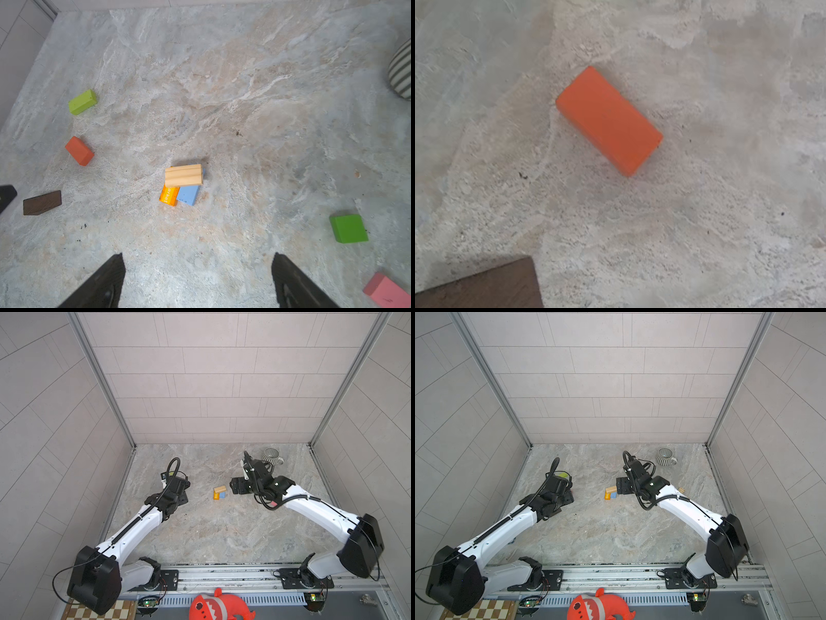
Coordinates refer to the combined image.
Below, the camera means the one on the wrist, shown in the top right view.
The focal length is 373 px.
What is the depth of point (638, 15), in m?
0.25
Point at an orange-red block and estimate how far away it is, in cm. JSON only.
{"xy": [609, 121], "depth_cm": 21.7}
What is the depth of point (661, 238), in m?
0.22
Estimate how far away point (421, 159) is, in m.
0.21
